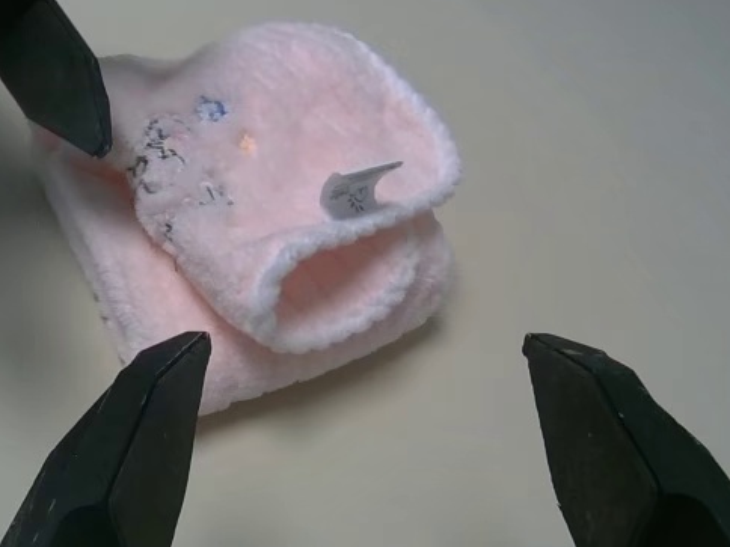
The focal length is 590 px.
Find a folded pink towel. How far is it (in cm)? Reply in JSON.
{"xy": [264, 238], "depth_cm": 19.0}
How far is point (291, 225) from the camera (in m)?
0.20
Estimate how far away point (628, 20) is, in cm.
66.9
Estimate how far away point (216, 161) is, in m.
0.21
